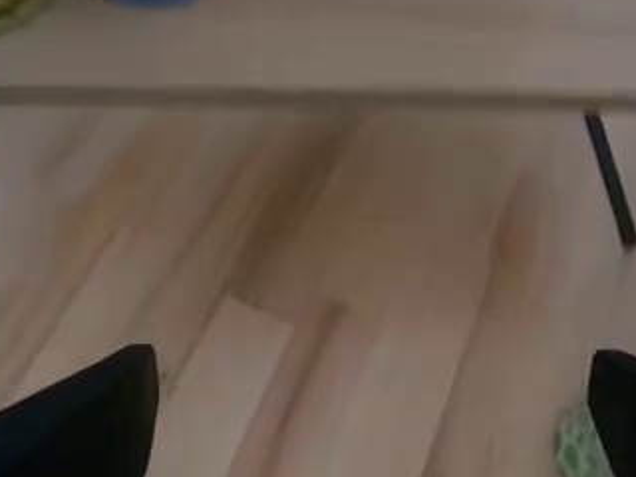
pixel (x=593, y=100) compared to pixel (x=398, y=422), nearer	Pixel (x=593, y=100)
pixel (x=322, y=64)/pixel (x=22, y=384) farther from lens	Pixel (x=22, y=384)
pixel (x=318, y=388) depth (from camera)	34.0 centimetres
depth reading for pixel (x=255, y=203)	38.5 centimetres
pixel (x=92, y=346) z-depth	33.5 centimetres
